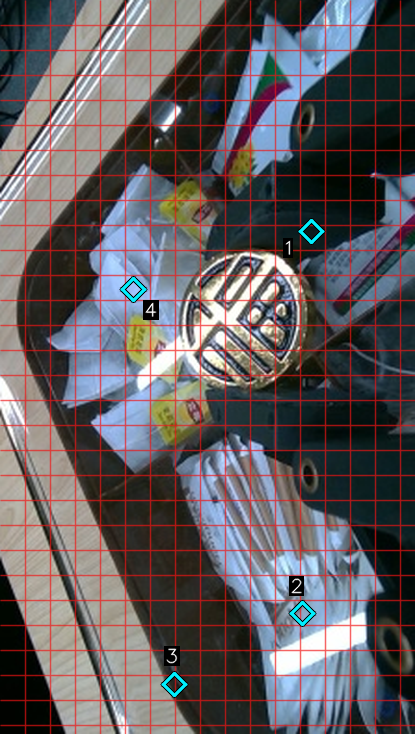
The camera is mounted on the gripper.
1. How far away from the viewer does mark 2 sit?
I'd say 16.2 centimetres.
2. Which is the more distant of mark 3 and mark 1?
mark 3
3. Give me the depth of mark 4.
19.0 centimetres, roughly.
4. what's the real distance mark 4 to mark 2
That's roughly 15.6 centimetres.
